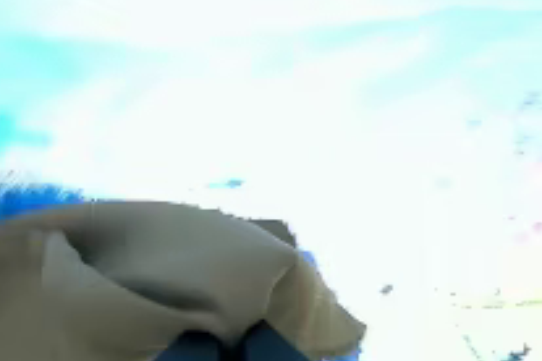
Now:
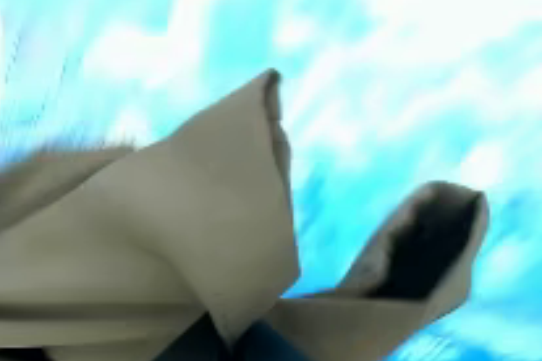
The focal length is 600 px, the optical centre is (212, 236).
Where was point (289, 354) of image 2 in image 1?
on the gripper
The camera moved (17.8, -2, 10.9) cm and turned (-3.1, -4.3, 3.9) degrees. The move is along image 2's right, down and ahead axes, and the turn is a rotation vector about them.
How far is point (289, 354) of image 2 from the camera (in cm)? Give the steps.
In image 1: it moves with the camera, so can't triangulate
Estimated depth ≈ 13.0 cm
